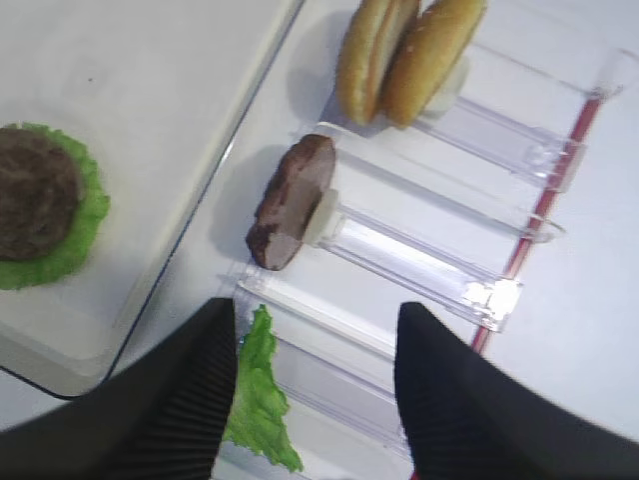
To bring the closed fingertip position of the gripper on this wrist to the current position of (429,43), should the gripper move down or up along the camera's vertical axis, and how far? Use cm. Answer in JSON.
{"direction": "up", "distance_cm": 12.6}

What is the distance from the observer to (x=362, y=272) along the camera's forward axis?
1.173 feet

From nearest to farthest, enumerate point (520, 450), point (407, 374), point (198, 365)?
point (520, 450) < point (198, 365) < point (407, 374)

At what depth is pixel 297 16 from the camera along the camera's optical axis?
1.219 feet

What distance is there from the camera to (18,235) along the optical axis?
32.1 cm

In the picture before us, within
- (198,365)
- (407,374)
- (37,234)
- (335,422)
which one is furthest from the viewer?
(335,422)

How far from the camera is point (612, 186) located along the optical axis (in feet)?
1.169

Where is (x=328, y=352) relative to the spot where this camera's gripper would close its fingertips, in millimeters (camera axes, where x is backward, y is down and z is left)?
(-231, 67, -5)

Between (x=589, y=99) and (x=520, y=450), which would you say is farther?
(x=589, y=99)

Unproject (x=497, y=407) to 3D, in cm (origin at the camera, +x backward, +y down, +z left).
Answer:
(-7.2, 2.7, -2.6)

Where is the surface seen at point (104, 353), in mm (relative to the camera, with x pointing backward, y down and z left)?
(-353, 92, 157)

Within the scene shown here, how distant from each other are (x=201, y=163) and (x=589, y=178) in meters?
0.285

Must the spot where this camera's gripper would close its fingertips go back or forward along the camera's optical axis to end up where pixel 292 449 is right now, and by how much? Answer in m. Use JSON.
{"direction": "forward", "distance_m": 0.143}

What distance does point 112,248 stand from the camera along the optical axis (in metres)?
0.360

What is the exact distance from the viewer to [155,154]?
0.365 metres

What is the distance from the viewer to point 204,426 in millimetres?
95

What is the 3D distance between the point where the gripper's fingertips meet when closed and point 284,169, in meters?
0.160

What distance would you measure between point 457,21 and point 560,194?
159mm

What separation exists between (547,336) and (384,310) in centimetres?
11.6

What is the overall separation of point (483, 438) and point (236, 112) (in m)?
0.333

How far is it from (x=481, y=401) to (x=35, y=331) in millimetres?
369

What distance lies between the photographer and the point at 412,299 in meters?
0.355

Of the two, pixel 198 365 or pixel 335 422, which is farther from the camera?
pixel 335 422

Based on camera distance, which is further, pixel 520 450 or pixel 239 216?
pixel 239 216

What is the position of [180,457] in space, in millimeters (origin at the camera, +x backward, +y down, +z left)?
(-79, 37, 23)

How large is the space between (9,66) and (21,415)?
25.9 centimetres

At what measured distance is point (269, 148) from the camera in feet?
1.200
